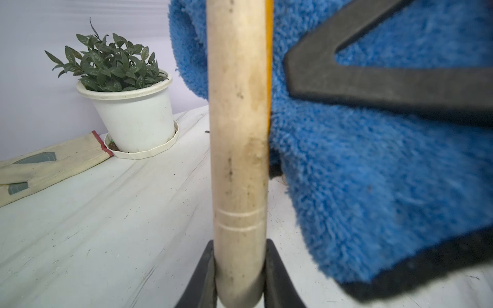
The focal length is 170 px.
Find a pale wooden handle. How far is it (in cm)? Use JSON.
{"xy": [237, 39], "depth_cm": 5.2}
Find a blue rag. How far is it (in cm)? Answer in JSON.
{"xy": [389, 179], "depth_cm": 5.1}
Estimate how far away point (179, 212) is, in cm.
28.8
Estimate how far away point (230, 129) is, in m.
0.06
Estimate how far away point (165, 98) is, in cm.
36.5
